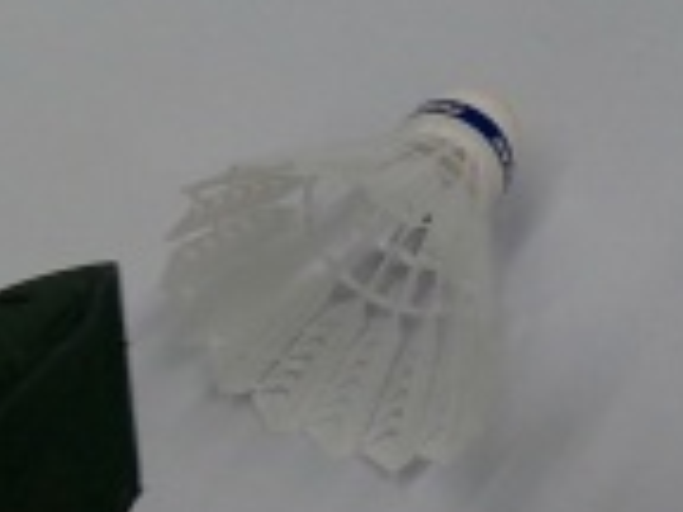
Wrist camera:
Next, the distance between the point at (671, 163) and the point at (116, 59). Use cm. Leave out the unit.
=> 13.4
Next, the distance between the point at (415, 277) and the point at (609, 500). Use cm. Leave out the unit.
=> 6.0
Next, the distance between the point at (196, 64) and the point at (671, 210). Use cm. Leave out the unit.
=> 11.8
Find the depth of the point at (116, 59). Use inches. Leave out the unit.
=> 10.1
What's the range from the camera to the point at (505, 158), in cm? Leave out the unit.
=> 20.9
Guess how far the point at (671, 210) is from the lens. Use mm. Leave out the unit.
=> 227
